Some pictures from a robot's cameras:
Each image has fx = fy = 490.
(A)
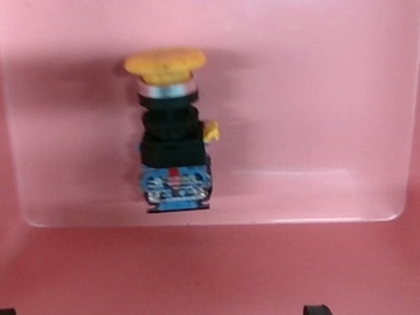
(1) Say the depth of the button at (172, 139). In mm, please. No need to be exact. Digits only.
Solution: 242
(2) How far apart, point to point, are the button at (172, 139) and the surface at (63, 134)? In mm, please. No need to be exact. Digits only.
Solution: 65
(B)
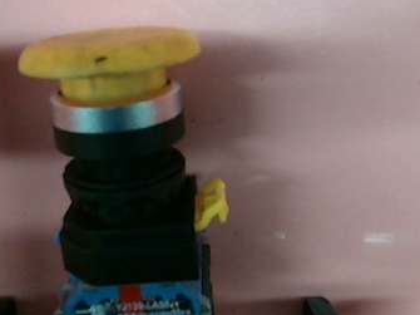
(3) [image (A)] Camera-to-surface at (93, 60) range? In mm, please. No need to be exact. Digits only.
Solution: 250
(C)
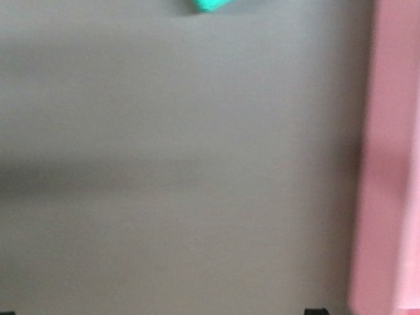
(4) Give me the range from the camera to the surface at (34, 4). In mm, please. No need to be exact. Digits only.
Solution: 359
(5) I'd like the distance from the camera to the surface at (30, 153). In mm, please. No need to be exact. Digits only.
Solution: 393
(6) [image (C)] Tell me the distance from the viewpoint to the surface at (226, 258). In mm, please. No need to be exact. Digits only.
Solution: 439
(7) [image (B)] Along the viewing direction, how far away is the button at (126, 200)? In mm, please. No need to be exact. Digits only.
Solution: 112
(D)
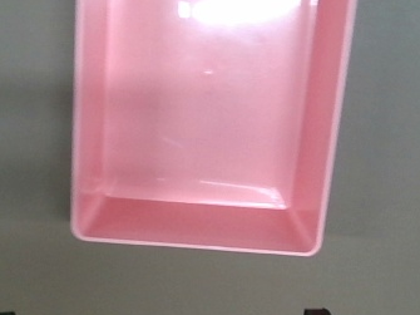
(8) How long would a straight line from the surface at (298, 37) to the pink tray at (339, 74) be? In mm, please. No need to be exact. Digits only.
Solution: 97
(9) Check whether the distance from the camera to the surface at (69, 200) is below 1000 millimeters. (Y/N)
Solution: Y
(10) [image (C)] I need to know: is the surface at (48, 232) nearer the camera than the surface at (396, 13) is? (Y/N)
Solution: N
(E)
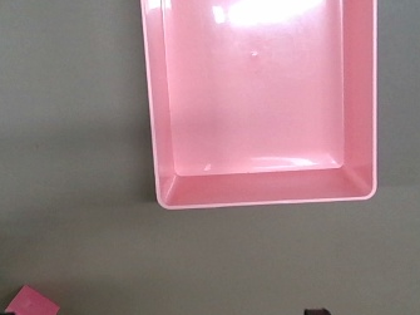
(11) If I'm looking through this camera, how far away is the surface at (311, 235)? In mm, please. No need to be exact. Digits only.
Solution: 655
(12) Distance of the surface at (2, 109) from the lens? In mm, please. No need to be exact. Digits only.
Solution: 626
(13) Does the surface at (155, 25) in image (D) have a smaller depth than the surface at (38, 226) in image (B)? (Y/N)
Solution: N
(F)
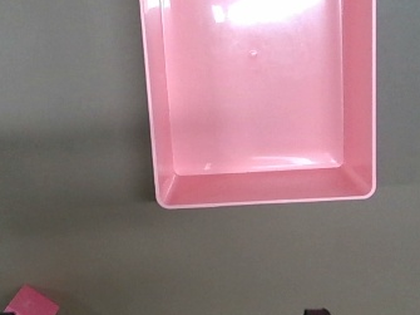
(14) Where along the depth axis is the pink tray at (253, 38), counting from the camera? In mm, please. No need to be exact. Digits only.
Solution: 593
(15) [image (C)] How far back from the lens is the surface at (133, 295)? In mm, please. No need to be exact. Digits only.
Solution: 441
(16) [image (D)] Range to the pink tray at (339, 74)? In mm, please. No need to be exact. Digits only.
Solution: 441
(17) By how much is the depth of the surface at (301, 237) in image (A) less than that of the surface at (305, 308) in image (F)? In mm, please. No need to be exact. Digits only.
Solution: 419
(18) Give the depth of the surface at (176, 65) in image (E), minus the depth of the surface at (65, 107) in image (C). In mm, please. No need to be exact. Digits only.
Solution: 220
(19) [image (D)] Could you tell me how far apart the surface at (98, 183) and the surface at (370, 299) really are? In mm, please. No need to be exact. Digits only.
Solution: 358
